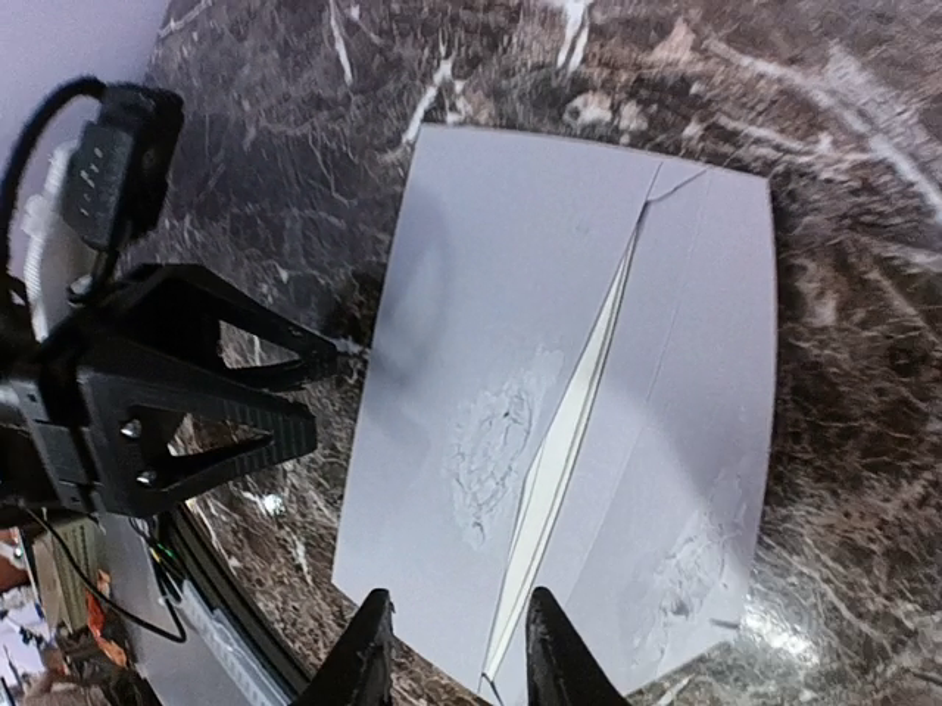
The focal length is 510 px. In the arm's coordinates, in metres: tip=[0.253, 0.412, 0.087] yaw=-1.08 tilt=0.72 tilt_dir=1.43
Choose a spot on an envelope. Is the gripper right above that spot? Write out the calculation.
Envelope: at (564, 427)
Going straight down, the gripper lands at: (590, 506)
Offset right in the picture ≈ -0.010 m
Offset up in the picture ≈ 0.026 m
Picture right, in the arm's axes = (cos(yaw), sin(yaw)) = (cos(-1.08), sin(-1.08)) = (0.471, -0.882)
Picture up, in the arm's axes = (-sin(yaw), cos(yaw)) = (0.882, 0.471)
Move = offset right · picture right + offset up · picture up = -0.010 · (0.471, -0.882) + 0.026 · (0.882, 0.471) = (0.018, 0.021) m
Target = tip + move = (0.253, 0.412) + (0.018, 0.021) = (0.271, 0.433) m
Length of the move = √(0.018² + 0.021²) = 0.028 m
Lined up (within 0.02 m)? 0.028 ≥ 0.02, so no
